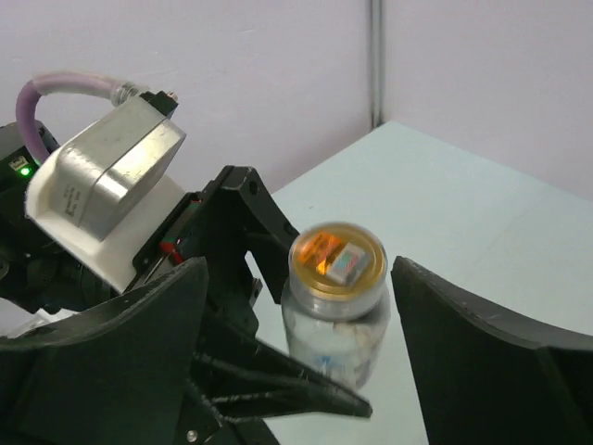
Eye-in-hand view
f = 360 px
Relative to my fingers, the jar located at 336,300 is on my right.
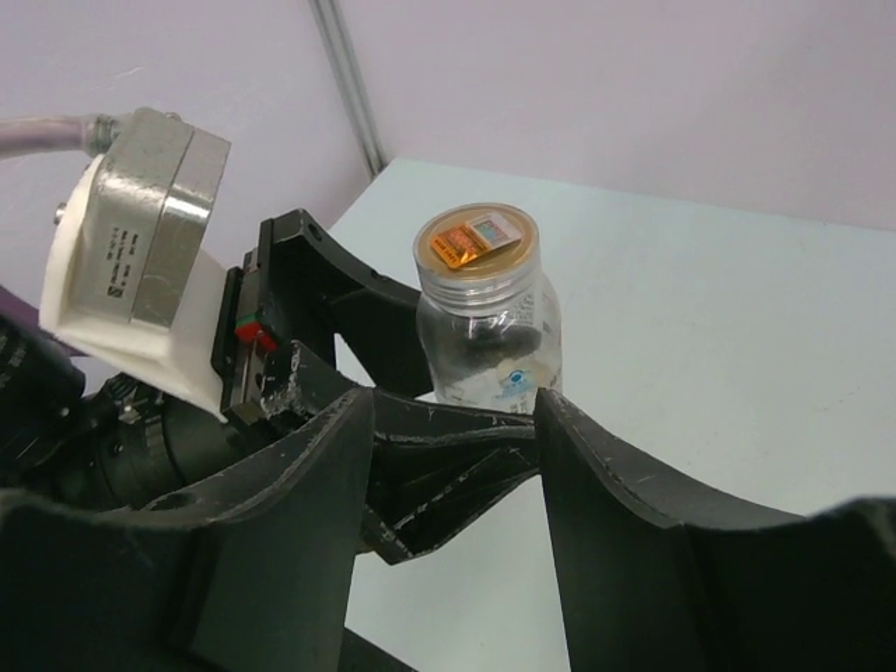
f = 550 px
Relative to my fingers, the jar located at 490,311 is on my right.
